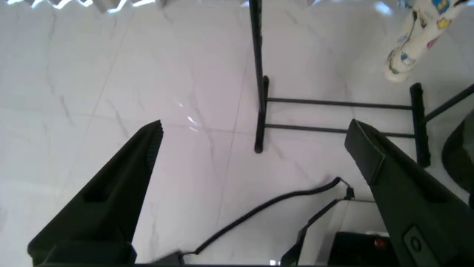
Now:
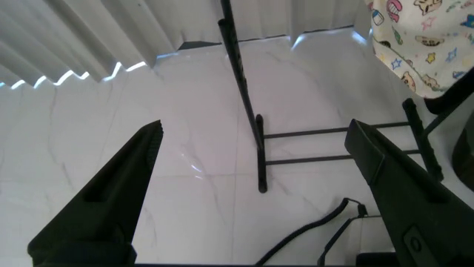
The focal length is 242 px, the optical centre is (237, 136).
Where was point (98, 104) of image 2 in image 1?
[100, 40]
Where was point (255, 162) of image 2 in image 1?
[254, 122]
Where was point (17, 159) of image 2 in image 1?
[13, 85]
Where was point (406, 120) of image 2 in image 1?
[409, 104]
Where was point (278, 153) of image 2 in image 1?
[279, 118]
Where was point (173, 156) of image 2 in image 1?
[174, 105]
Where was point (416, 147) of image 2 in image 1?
[412, 132]
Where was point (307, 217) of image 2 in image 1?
[296, 181]
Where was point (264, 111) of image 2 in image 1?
[272, 73]
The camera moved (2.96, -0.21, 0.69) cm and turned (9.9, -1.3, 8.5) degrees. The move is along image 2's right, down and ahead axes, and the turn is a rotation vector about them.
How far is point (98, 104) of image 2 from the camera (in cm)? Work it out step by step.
Match in image 1: (100, 40)
Lens distortion: small
Corrected for the turn = (100, 40) rotated by (-9.9, 1.3, -8.5) degrees = (104, 106)
Shift in x = 104 - 98 = 6 px, too small to triangulate
Depth ~ 151.6 cm
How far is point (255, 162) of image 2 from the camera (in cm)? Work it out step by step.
Match in image 1: (254, 122)
Lens distortion: small
Corrected for the turn = (254, 122) rotated by (-9.9, 1.3, -8.5) degrees = (260, 161)
Shift in x = 260 - 255 = 5 px, too small to triangulate
Depth ~ 115.7 cm
